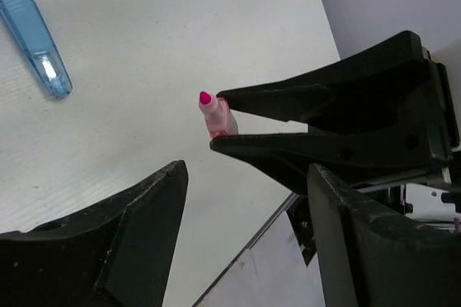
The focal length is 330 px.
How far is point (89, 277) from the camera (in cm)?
6.5
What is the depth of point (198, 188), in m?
0.385
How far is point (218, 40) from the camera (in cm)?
43.1
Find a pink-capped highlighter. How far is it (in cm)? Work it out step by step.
Location: (220, 121)
Edges: (205, 118), (230, 108)
Size in pixels = sqrt((230 - 205)^2 + (118 - 108)^2) = 27 px
Actual size: about 1.7 cm
Depth = focal length * actual size / size in pixels = 330 * 1.7 / 27 = 20.8 cm
